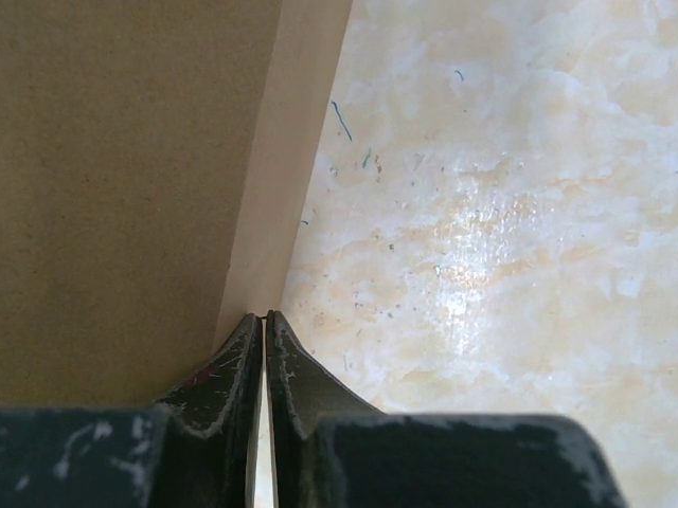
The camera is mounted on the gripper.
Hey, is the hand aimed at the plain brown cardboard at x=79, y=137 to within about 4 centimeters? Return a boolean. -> False
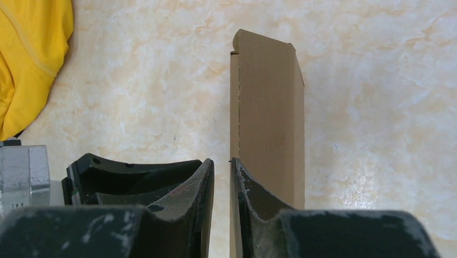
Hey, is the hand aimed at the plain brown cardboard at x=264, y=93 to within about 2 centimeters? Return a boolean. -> False
